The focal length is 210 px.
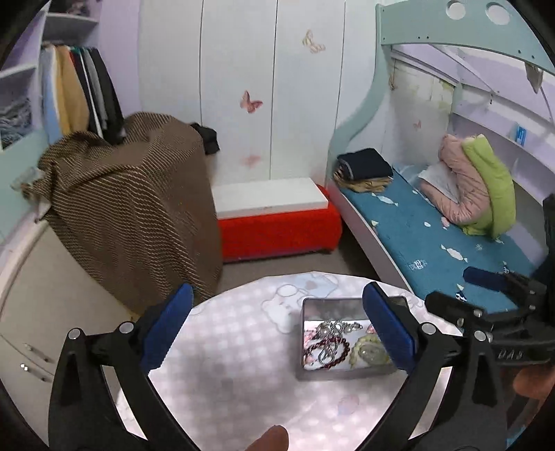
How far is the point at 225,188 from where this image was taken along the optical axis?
4.042 feet

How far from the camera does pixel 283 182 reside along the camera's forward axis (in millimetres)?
1305

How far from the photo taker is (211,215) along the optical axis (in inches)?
36.08

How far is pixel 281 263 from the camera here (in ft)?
4.202

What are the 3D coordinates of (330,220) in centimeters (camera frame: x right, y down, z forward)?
(29.0, -1.7, 116.3)

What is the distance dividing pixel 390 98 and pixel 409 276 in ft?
3.738

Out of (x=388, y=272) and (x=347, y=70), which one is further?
(x=347, y=70)

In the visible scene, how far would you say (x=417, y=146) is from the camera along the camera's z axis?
133.7cm

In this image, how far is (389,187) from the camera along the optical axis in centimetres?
120.1

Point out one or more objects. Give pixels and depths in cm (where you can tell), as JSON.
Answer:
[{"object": "red bracelet", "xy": [330, 347]}, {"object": "tin", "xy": [347, 373], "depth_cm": 18.3}]

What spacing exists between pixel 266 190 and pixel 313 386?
1.085m

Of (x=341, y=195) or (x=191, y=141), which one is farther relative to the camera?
(x=341, y=195)

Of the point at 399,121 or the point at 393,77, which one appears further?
the point at 399,121

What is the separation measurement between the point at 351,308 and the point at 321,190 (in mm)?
1149

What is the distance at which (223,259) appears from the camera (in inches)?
46.56

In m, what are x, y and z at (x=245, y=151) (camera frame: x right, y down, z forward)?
(-0.193, -0.422, 1.197)

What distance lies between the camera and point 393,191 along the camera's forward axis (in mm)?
1172

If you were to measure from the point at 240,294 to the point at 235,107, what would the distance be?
103.9 centimetres
